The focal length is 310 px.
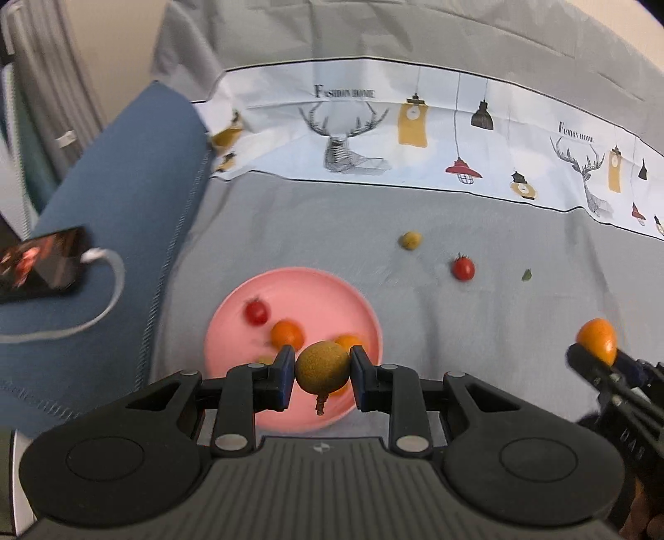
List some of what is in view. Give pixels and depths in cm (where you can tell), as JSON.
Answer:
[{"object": "phone", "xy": [41, 260]}, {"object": "cherry tomato", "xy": [256, 312], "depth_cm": 36.0}, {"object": "printed white band", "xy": [415, 137]}, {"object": "blue cushion", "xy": [124, 200], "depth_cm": 31.4}, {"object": "yellow-brown fruit", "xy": [409, 240], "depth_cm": 44.1}, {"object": "small green leaf", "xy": [527, 274], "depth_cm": 41.8}]

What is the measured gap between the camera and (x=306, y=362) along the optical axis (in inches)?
5.14

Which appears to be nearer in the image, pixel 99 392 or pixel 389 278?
pixel 99 392

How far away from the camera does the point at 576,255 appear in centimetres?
43.7

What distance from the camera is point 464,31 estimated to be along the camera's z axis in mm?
429

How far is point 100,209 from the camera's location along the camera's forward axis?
28.8 cm

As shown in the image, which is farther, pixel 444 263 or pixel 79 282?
pixel 444 263

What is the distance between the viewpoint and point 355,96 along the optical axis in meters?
0.54

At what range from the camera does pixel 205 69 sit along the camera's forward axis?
1.493 feet

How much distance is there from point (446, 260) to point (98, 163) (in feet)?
1.73

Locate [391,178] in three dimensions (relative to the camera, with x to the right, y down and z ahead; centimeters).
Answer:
(12.1, -18.0, 53.2)

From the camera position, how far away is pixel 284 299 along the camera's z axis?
15.16 inches

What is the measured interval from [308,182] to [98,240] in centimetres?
35.9

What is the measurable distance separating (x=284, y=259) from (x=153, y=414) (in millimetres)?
372

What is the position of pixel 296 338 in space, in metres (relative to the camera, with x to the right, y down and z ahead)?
(-0.030, 0.067, 0.336)

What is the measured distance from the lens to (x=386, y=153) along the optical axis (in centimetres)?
56.6

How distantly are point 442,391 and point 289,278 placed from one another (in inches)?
12.29

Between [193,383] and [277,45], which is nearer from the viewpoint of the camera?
[193,383]
